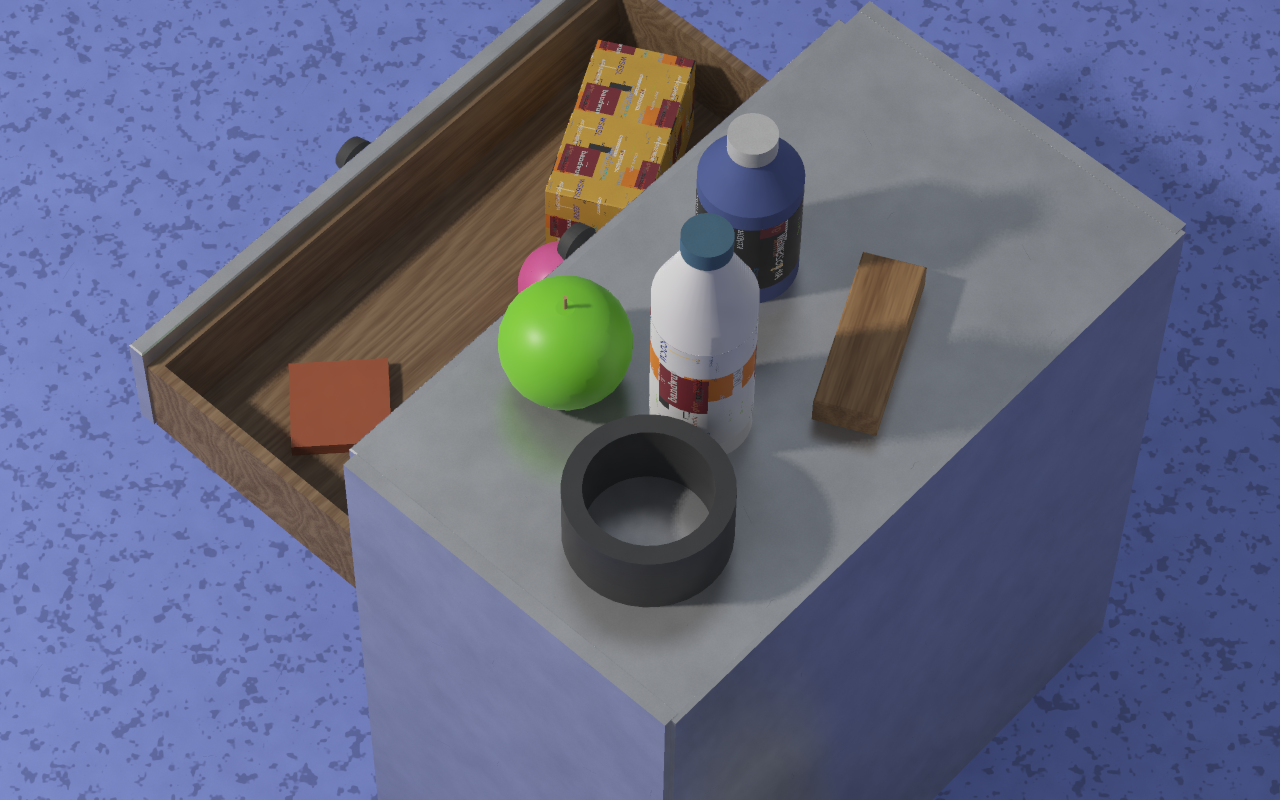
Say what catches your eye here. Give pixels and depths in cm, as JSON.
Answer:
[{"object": "block", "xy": [869, 343], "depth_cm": 236.0}, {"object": "bottle", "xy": [757, 198], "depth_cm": 232.2}]

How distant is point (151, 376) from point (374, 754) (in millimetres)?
303

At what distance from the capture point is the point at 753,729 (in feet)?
7.74

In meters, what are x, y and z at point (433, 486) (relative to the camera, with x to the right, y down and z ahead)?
(-0.120, 0.050, 2.329)

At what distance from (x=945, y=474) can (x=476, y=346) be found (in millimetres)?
292

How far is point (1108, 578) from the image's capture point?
2770 millimetres

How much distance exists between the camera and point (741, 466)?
2338 mm

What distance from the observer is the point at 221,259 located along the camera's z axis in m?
3.00

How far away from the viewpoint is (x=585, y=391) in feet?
7.60

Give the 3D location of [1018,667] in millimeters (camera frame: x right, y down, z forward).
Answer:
(258, 183, 2728)

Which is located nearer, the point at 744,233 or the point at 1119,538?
the point at 744,233

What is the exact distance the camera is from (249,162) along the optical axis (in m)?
3.05

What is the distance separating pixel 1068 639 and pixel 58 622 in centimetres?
71.2

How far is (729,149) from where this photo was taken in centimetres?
231.2

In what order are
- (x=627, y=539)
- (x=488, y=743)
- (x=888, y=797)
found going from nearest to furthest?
(x=627, y=539)
(x=488, y=743)
(x=888, y=797)

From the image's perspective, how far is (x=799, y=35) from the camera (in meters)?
3.12

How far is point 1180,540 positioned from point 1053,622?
0.620ft
